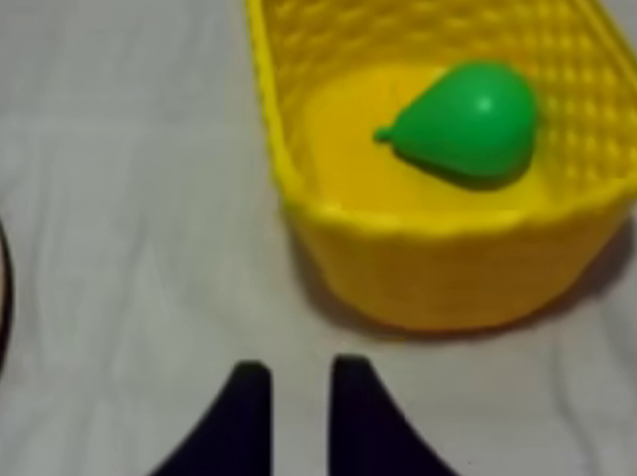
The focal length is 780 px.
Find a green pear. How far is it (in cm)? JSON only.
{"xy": [465, 131], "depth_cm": 39.5}
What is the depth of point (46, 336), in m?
0.379
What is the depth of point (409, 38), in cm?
47.3
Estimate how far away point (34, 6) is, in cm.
56.1
